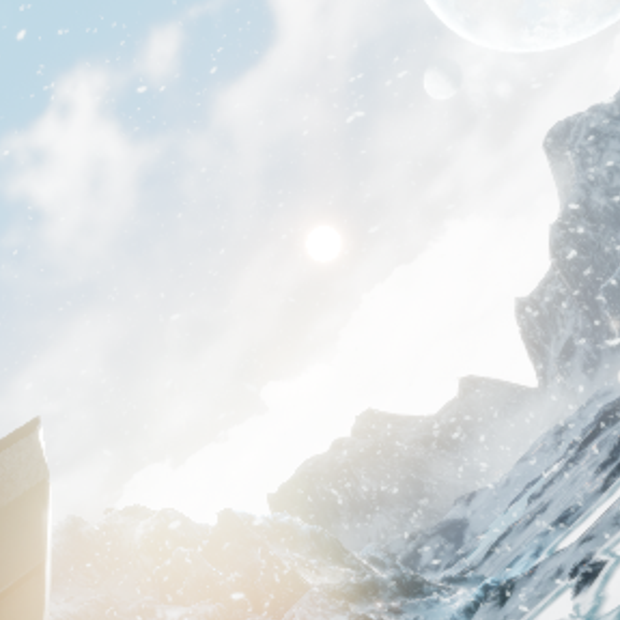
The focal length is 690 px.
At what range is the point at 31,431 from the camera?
3.18ft

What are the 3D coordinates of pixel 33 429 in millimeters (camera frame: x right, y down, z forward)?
(-409, 180, 973)

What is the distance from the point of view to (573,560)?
62.7ft

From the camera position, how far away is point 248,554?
4522 centimetres

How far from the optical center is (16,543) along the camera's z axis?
3.32 ft

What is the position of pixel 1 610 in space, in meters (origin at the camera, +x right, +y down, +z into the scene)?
(-0.46, 0.45, 0.95)

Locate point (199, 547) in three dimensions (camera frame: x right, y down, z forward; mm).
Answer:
(-7939, 17009, 46403)

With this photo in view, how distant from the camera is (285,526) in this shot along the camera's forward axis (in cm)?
4865

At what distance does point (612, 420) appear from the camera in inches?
1631

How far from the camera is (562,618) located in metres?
15.3

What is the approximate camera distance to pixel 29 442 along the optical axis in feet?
3.22

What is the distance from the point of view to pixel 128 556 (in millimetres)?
49871
